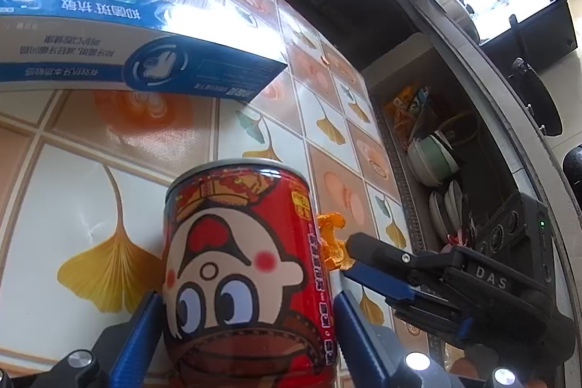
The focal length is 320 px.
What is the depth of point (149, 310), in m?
0.103
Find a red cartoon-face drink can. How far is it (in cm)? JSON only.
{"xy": [250, 340], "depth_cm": 8.6}
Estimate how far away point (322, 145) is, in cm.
29.5
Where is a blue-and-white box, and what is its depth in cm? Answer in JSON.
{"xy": [42, 34], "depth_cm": 9.9}
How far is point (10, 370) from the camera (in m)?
0.080
